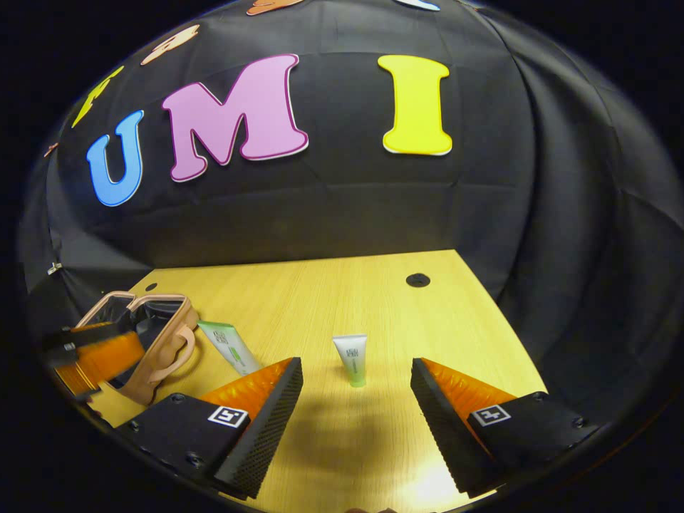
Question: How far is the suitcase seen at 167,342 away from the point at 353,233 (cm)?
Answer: Approx. 51 centimeters

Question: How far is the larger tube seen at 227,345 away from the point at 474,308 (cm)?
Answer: Approx. 43 centimeters

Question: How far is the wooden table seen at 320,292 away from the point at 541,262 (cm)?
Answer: Approx. 62 centimeters

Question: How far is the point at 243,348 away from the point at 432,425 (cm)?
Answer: Approx. 24 centimeters

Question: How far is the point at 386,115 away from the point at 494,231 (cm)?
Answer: Approx. 46 centimeters

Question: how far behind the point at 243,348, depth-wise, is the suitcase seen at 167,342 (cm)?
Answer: Approx. 6 centimeters

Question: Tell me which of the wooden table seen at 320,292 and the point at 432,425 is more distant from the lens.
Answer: The wooden table seen at 320,292

